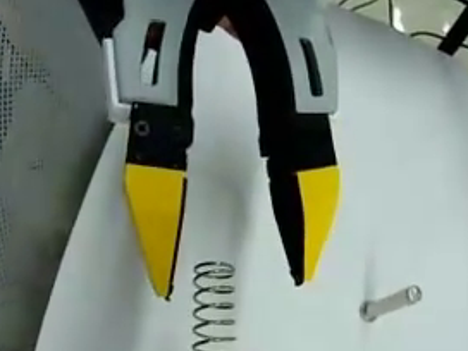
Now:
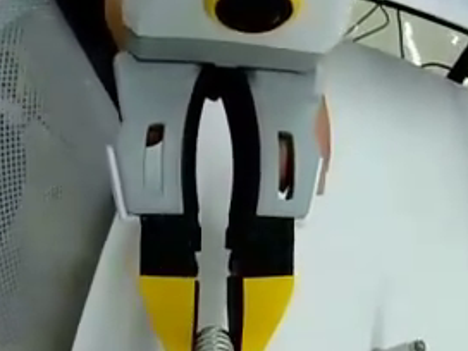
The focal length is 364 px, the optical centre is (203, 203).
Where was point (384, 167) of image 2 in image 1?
[374, 124]
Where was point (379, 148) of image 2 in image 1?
[368, 106]
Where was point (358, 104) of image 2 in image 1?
[350, 63]
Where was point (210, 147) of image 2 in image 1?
[199, 95]
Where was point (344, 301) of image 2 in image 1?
[336, 250]
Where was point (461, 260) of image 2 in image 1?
[453, 219]
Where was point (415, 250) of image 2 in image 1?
[406, 204]
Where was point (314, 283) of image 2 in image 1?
hidden
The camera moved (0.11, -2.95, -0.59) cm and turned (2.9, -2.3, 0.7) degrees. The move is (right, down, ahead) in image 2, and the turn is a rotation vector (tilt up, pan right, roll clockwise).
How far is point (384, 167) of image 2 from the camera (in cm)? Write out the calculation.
In image 1: (374, 124)
Lens distortion: too large to triangulate
Estimated depth ≈ 33.5 cm
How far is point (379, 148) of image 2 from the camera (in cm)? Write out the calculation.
In image 1: (368, 106)
Lens distortion: too large to triangulate
Estimated depth ≈ 34.6 cm
